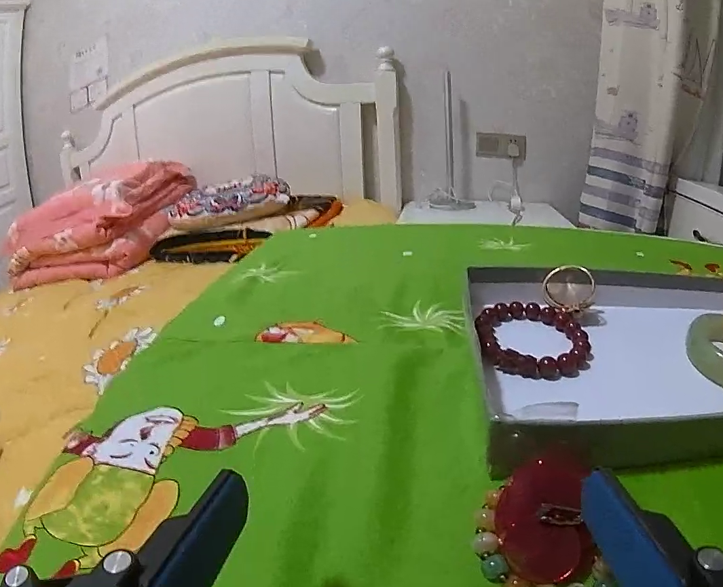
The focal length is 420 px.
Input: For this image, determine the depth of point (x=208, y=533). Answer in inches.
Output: Depth: 3.2 inches.
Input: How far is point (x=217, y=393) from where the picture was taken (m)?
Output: The depth is 0.240 metres.
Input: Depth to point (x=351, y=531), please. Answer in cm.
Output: Point (x=351, y=531) sits about 14.5 centimetres away.
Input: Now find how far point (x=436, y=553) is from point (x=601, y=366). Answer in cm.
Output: My estimate is 15.9 centimetres.
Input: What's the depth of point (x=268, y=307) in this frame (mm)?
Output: Somewhere near 345 millimetres.
